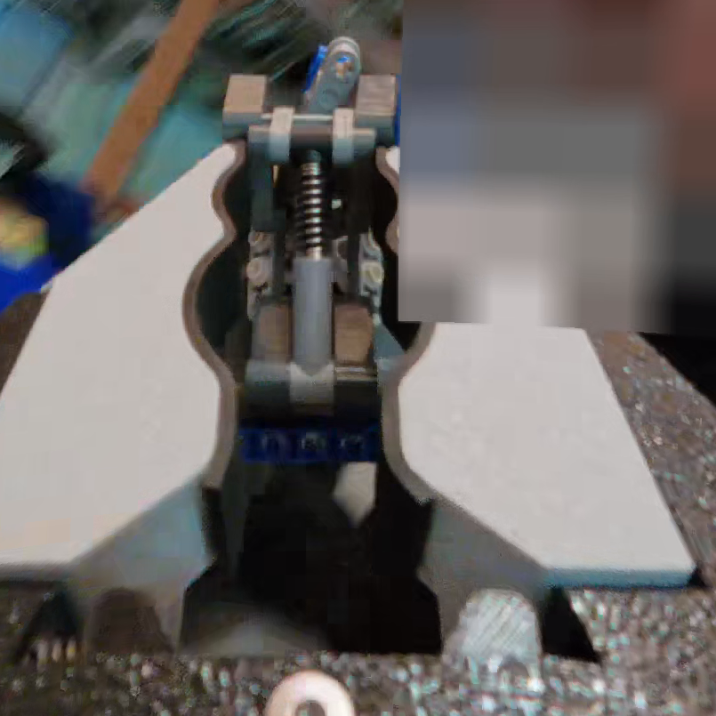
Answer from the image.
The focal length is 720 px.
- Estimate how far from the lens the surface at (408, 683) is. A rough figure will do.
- Around 6 cm.
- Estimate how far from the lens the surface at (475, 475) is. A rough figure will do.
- Around 8 cm.
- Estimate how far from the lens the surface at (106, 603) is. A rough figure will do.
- Around 6 cm.
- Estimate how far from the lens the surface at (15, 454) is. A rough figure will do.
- Around 7 cm.
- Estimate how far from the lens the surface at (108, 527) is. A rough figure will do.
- Around 7 cm.
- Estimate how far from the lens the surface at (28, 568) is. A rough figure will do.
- Around 7 cm.
